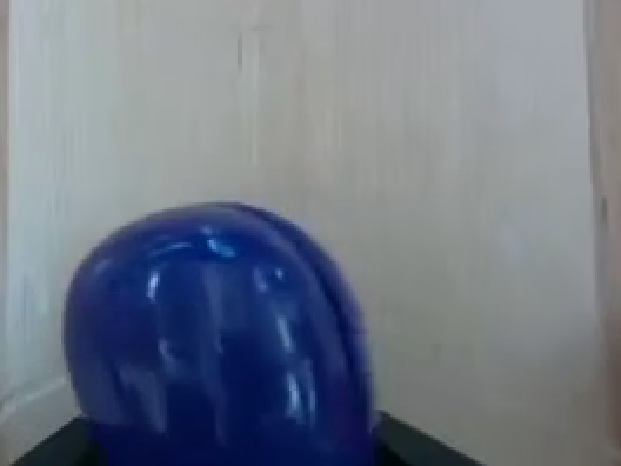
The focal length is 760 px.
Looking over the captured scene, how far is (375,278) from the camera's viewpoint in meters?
0.117

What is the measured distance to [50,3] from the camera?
113mm

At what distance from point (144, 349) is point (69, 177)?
39 millimetres

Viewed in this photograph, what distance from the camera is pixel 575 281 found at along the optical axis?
0.124 m

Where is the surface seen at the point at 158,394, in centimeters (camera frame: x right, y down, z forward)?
(-1.7, 1.8, 8.2)

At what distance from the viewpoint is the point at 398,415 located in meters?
0.115

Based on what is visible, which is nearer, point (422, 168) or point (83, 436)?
point (83, 436)

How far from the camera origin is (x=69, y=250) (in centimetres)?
10.8

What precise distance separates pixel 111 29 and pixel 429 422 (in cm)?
7.5

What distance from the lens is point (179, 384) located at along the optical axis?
81 mm

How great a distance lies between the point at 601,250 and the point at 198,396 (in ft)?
0.236

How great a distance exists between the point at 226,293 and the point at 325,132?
0.144 feet

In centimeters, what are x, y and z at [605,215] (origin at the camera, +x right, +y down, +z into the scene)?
(4.3, -0.2, 12.7)

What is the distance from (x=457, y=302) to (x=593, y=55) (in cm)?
4.4

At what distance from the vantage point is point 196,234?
0.085 meters

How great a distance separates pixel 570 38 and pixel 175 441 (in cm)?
8.8

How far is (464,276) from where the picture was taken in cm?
12.0

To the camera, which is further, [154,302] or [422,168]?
[422,168]

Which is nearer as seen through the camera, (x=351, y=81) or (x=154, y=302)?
(x=154, y=302)

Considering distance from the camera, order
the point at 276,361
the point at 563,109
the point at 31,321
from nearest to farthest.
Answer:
the point at 276,361 → the point at 31,321 → the point at 563,109

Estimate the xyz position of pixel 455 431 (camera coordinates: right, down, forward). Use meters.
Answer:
(0.021, 0.030, 0.117)

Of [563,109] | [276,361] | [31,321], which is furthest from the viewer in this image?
[563,109]

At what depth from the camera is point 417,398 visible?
0.116m
